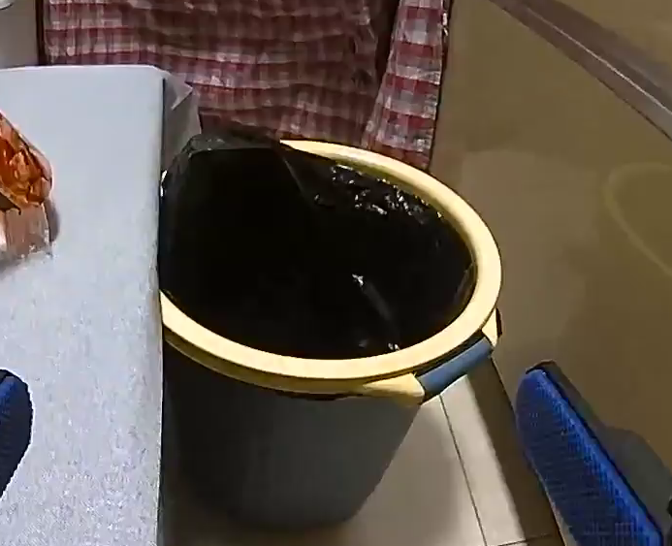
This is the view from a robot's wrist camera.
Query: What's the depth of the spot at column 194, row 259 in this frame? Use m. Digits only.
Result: 0.459
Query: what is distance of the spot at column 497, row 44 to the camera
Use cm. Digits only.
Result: 57.0
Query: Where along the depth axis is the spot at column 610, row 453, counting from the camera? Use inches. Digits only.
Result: 3.2
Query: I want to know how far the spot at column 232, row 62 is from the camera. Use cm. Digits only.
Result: 100.5
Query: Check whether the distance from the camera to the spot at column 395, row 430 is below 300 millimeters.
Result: no
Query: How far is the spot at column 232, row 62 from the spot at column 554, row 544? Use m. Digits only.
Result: 0.902
